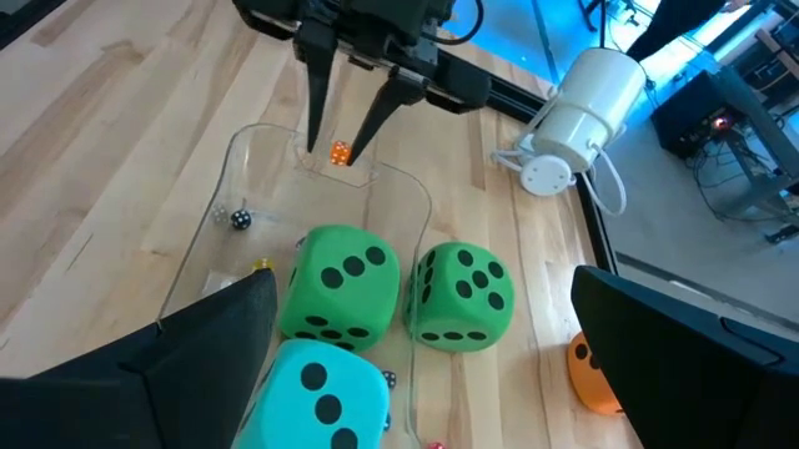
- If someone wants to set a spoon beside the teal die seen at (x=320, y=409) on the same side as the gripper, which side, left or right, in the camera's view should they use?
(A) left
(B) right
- B
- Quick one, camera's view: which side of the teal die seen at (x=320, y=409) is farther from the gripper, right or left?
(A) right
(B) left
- B
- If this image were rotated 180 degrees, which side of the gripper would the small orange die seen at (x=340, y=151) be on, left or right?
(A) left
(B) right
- B
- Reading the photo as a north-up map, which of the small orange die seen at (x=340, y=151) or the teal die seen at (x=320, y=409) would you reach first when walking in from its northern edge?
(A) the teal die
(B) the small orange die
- B
